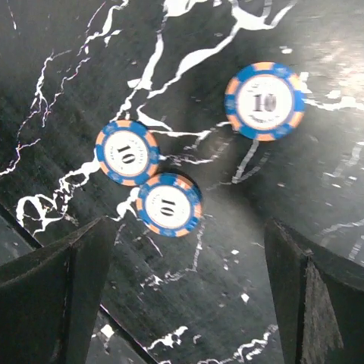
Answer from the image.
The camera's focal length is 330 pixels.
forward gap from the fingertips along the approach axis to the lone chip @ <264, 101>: 0.059 meters
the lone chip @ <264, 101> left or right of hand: right
